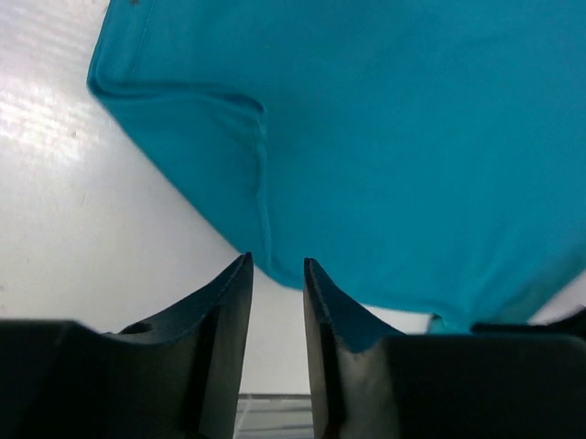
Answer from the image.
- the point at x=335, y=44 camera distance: 0.225 m
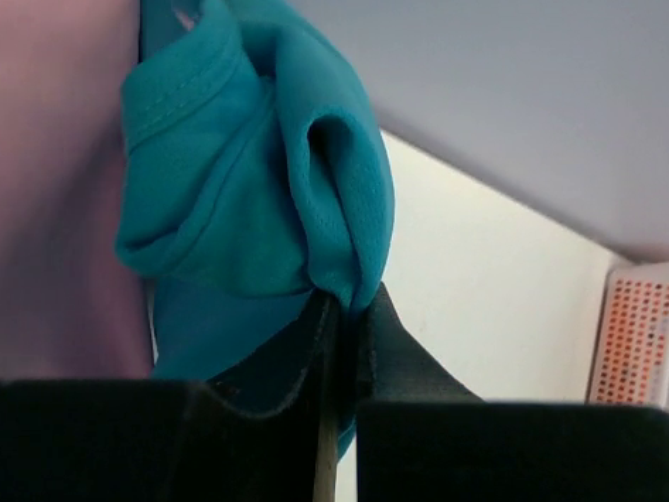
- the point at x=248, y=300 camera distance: 0.151 m
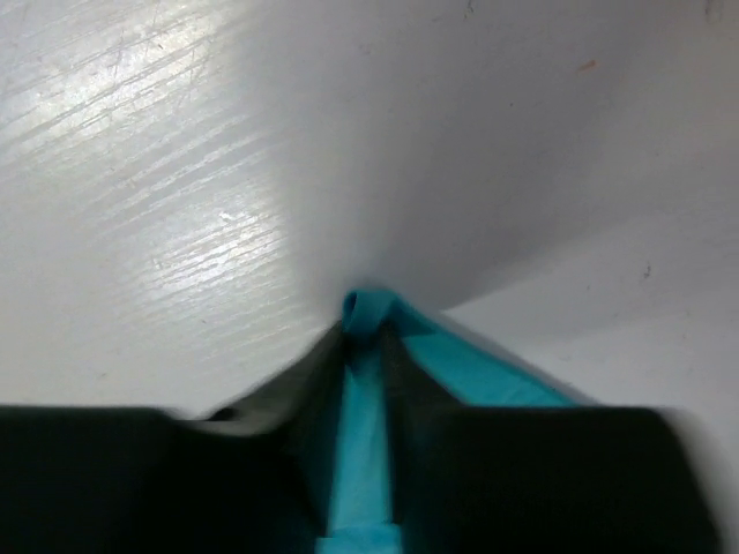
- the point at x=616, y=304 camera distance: 0.147 m
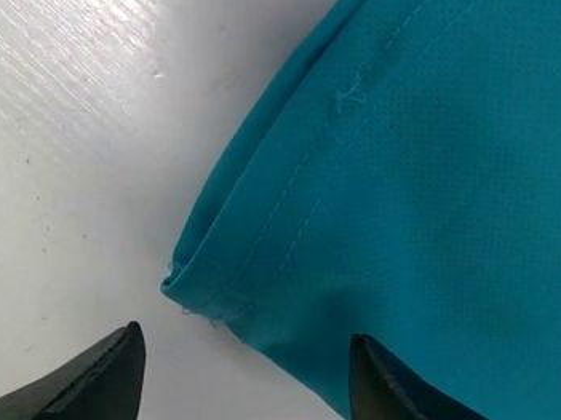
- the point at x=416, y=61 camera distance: 0.139 m
